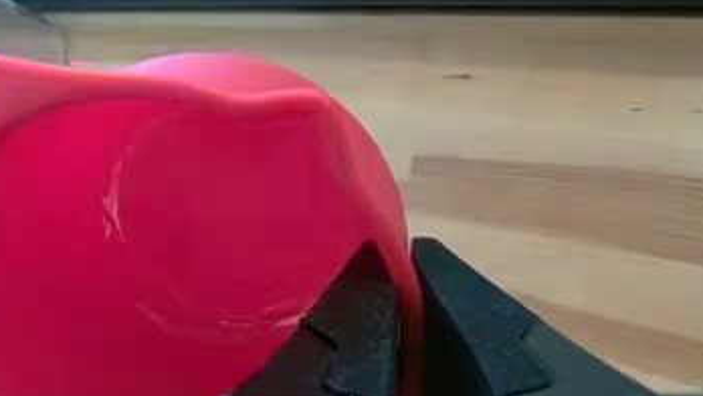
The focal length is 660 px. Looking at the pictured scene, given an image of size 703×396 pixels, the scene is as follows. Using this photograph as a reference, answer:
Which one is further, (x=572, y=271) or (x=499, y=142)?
(x=499, y=142)

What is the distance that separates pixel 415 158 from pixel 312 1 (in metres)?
0.107

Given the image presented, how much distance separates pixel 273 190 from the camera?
4.48 inches

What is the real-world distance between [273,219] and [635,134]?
202 mm

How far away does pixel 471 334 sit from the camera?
0.074 m

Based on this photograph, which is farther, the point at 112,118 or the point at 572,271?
the point at 572,271

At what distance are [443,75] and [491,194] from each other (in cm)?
6.3

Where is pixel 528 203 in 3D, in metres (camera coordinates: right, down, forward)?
(0.076, 0.002, 0.286)

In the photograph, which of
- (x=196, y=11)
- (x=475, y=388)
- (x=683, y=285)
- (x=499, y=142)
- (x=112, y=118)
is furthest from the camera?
(x=196, y=11)

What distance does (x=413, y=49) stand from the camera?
0.324 metres

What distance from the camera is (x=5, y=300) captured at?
0.107 m

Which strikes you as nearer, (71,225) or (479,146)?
(71,225)

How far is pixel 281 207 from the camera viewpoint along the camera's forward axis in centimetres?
11.4

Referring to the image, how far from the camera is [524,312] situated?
3.16 inches

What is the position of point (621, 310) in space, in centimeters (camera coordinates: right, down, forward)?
(10.6, 4.4, 26.3)

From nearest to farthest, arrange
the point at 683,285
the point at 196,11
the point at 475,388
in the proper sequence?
the point at 475,388 → the point at 683,285 → the point at 196,11

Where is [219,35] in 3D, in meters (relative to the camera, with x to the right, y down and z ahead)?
(-0.081, -0.099, 0.394)

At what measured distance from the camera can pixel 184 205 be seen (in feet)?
0.378

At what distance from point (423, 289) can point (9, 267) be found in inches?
2.65

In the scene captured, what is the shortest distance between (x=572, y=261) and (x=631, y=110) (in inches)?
2.63

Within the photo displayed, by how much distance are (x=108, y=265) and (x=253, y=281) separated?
0.026 meters

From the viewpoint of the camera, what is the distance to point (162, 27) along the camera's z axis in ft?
1.378

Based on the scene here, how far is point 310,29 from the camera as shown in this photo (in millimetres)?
358
